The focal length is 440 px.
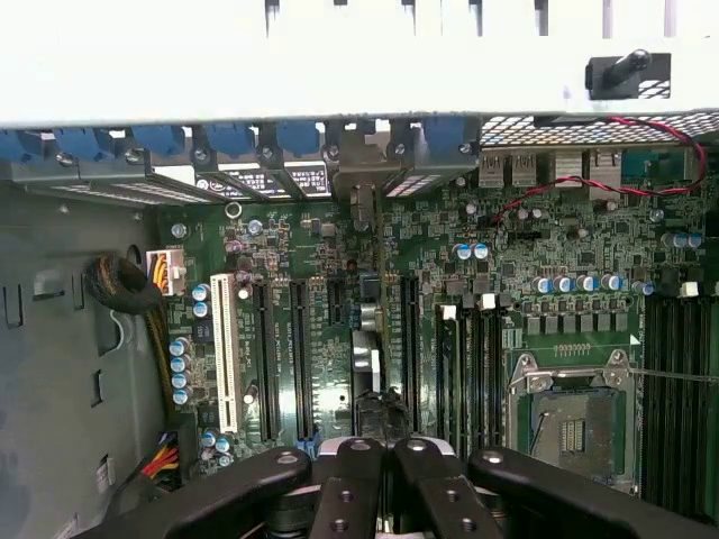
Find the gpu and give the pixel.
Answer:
[372, 382]

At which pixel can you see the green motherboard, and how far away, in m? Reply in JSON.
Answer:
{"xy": [562, 270], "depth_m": 0.253}

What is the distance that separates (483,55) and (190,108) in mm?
64

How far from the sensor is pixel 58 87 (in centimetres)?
9.0

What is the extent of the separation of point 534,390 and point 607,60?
19.8 centimetres

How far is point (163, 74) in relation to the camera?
0.297ft

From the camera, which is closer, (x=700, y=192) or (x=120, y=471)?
(x=120, y=471)

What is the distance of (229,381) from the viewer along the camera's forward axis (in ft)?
0.77

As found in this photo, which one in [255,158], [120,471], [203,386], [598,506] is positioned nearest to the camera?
[598,506]

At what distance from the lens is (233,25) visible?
9.1cm

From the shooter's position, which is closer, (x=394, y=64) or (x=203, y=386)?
(x=394, y=64)

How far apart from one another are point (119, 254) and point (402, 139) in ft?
0.49

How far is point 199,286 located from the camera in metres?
0.24

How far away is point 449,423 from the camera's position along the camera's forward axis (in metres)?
0.26

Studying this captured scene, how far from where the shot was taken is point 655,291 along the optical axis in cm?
25.3

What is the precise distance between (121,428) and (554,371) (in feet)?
0.76

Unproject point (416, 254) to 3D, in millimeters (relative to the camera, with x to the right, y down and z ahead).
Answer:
(32, -11, 249)

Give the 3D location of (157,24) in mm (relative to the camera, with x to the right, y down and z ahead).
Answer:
(-41, -52, 90)

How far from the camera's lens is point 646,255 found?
0.834ft
